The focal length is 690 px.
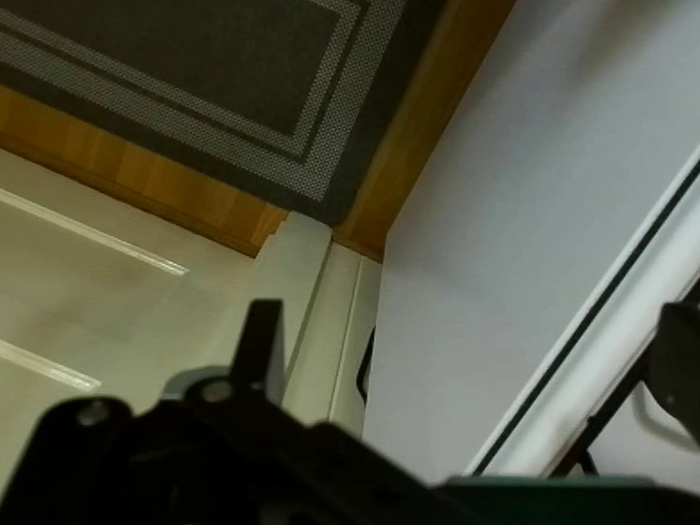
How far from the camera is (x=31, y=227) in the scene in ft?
3.960

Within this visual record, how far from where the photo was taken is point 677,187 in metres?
0.343

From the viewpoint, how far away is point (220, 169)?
1.378 metres

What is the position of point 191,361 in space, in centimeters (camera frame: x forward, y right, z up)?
(103.6, -23.9, -15.0)

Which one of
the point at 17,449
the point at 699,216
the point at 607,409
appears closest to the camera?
the point at 699,216

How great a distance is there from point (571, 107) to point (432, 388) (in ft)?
0.848

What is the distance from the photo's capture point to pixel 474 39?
1.240 m

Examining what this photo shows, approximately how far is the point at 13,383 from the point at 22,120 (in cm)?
73.2

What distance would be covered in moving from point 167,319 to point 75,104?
0.529 meters

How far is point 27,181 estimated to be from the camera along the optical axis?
1.325 m

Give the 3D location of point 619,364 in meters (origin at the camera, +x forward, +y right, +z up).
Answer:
(0.346, 0.133, -0.051)

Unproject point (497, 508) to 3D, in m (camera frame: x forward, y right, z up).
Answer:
(0.092, 0.019, -0.032)

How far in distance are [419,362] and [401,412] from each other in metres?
0.053

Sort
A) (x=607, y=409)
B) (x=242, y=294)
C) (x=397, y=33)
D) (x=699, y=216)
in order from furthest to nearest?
(x=397, y=33)
(x=242, y=294)
(x=607, y=409)
(x=699, y=216)

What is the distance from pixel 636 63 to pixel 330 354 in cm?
71.0

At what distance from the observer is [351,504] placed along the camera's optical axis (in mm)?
83

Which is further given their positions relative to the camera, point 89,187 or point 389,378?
point 89,187

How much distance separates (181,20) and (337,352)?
68.3cm

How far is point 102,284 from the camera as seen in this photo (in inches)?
44.56

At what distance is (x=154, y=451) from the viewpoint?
10.9 centimetres

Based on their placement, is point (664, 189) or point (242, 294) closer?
point (664, 189)

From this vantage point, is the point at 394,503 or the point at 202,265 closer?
the point at 394,503

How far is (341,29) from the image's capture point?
1254 millimetres
